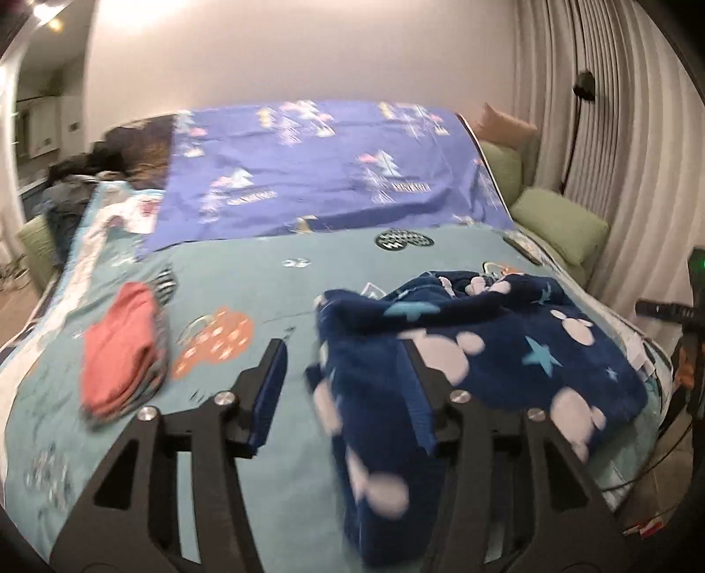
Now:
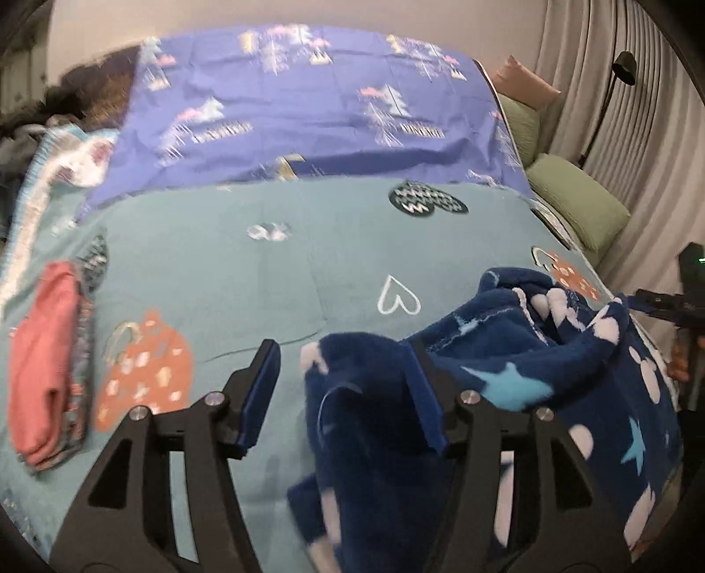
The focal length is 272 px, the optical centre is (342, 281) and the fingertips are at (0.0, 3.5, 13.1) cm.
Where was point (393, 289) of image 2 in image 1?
[370, 289]
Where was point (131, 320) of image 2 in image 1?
[205, 314]
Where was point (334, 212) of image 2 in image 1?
[337, 252]
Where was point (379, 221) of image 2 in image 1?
[366, 255]
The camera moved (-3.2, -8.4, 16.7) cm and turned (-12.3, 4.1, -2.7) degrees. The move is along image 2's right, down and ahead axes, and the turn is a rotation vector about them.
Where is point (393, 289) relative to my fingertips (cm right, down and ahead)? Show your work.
Same point in image 1: (370, 289)
Lens distortion: small
With the camera's turn undone = (370, 289) rotated by (12.3, -4.1, 2.7) degrees = (352, 231)
Disparity in y = 231 - 289 = -58 px
Pixels from centre = 231 - 281 = -50 px
Depth = (focal length · move down - pixels from centre · move ahead) / disparity = (272 · (-8.4) - (-50) · 16.7) / (-58) = (-2284.8 - (-835)) / (-58) = -1449.8 / (-58) = 25.0 cm
Right of the camera = (x - centre x) · depth / focal length = (393 - 342) · 25.0 / 272 = 4.7 cm
Down from the camera = (y - centre y) · depth / focal length = (289 - 281) · 25.0 / 272 = 0.7 cm
Offset = (right, down, depth) - fingertips = (4.7, 0.7, 25.0) - (0.0, 3.5, 13.1) = (4.7, -2.8, 11.9) cm
Would the fingertips close on that exact spot? no
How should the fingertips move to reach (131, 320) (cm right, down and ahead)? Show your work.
Same point in image 1: (205, 314)
Lens distortion: too large to triangulate
Estimated depth ≈ 20.6 cm
Right of the camera ≈ -20.8 cm
Down from the camera ≈ 3.8 cm
Offset = (right, down, depth) - fingertips = (-20.8, 3.8, 20.6) - (0.0, 3.5, 13.1) = (-20.8, 0.3, 7.5) cm
Would the fingertips close on that exact spot? no
